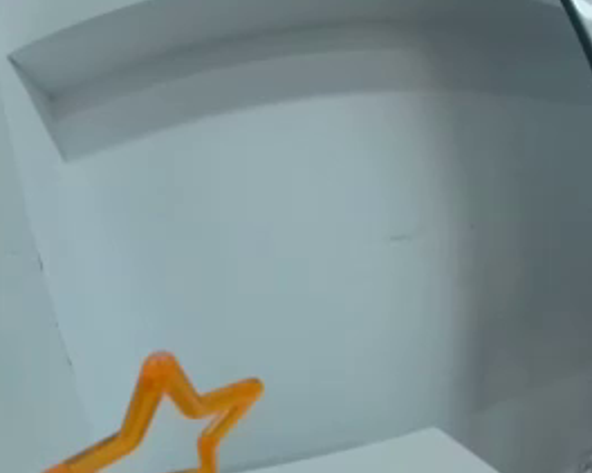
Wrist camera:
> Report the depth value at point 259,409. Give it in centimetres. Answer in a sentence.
Point 259,409 sits 58.3 centimetres from the camera.
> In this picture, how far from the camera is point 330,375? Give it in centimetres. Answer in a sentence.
The distance between the lens and point 330,375 is 62.5 centimetres.
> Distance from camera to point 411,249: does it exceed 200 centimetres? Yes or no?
no
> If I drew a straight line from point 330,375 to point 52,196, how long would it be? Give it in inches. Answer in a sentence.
As the crow flies, point 330,375 to point 52,196 is 23.0 inches.
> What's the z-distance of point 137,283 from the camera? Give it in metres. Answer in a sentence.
Point 137,283 is at a depth of 0.560 metres.
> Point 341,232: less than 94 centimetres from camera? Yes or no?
yes
